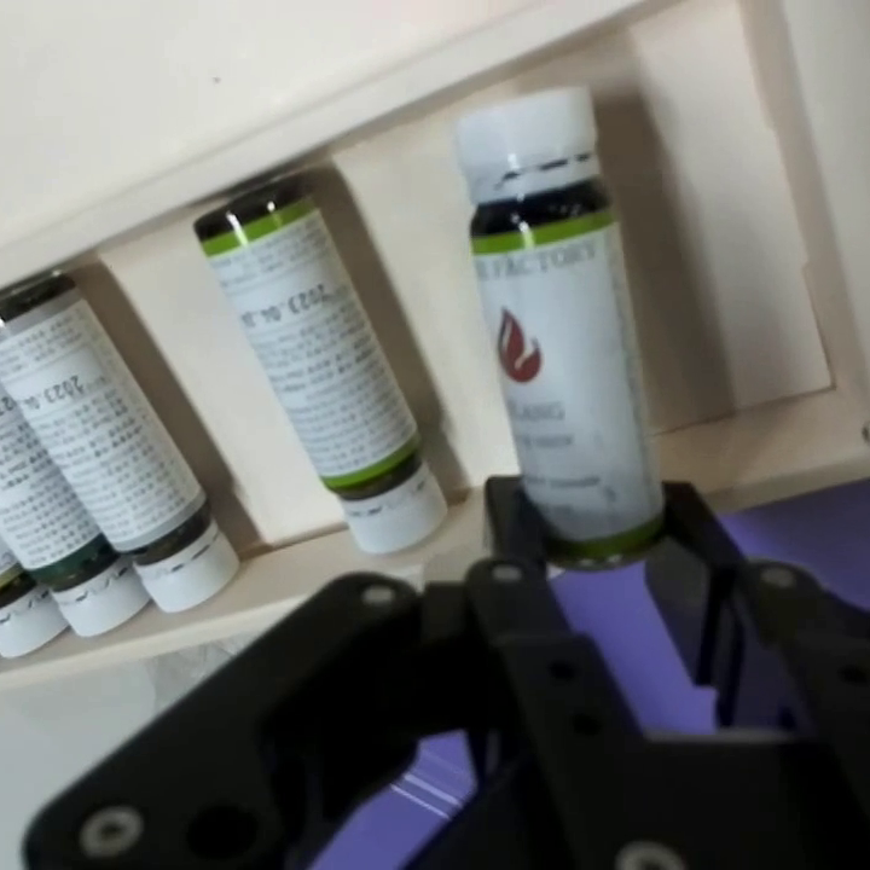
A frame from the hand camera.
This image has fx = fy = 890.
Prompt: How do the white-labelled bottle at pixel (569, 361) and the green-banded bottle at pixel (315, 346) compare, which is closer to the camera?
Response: white-labelled bottle

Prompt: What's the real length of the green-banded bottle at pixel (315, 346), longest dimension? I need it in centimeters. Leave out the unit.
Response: 7.8

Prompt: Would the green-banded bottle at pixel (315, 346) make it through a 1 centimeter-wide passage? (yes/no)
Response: no

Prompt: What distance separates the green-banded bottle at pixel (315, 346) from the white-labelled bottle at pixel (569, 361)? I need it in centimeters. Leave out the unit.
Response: 5.2

